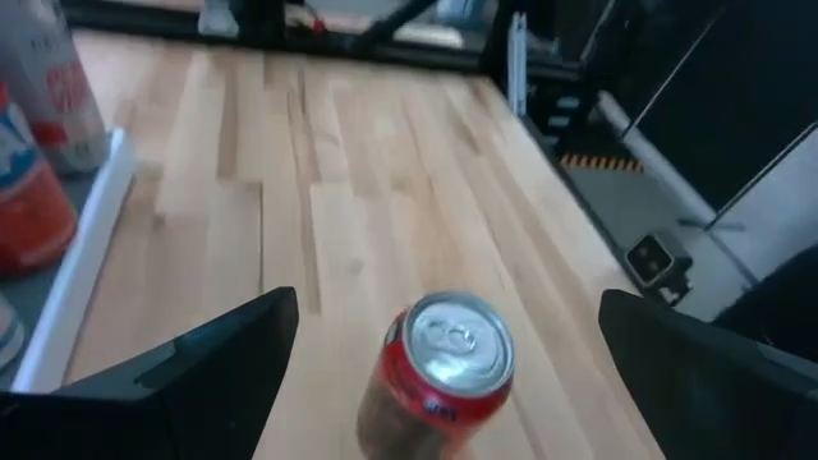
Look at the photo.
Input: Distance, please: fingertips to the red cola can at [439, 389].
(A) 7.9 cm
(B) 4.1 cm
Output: A
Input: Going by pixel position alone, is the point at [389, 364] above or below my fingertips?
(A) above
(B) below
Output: B
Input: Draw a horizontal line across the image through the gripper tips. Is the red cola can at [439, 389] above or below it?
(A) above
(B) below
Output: B
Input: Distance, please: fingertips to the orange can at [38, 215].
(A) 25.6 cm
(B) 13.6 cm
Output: A
